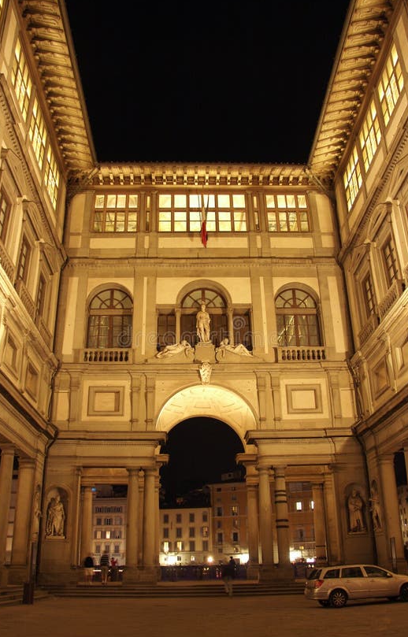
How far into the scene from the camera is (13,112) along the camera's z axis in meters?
23.2

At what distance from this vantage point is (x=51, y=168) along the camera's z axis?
103 ft

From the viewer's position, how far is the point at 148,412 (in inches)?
1156

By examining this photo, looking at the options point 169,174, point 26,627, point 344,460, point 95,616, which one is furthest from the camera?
point 169,174

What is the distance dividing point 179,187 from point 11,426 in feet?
58.9

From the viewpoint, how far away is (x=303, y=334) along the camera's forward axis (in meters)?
32.2

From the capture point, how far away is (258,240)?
3371 centimetres

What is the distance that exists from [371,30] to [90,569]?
28987 mm

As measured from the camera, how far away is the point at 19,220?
970 inches

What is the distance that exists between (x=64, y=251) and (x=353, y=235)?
1550 centimetres

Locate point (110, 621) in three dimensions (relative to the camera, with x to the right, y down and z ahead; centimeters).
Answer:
(-236, 766, 1474)

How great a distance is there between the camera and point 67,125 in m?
31.0

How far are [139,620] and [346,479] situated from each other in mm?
16000

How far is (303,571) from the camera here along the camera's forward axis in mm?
34194

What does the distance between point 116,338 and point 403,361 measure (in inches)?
592

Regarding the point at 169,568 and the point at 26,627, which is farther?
the point at 169,568

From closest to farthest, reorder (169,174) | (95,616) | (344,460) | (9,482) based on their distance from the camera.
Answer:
(95,616) < (9,482) < (344,460) < (169,174)

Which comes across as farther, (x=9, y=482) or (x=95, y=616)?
(x=9, y=482)

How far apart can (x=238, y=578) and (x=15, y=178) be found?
2729 centimetres

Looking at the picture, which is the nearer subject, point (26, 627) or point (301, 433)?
point (26, 627)

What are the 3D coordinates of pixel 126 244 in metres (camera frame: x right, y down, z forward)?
(-4.41, -4.20, 33.62)

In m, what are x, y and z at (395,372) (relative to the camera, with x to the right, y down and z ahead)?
(8.04, 2.29, 24.83)

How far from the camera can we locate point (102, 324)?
32.2 meters
